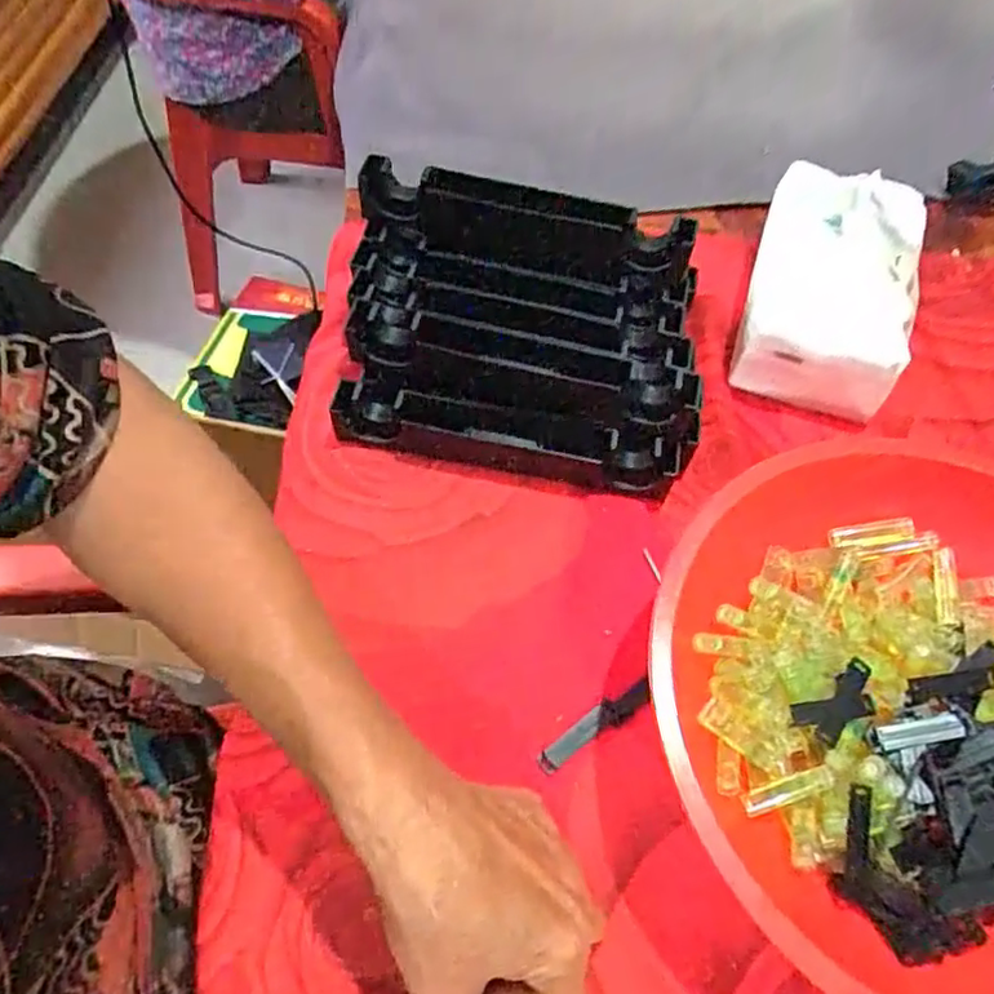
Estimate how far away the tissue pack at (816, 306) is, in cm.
47.8
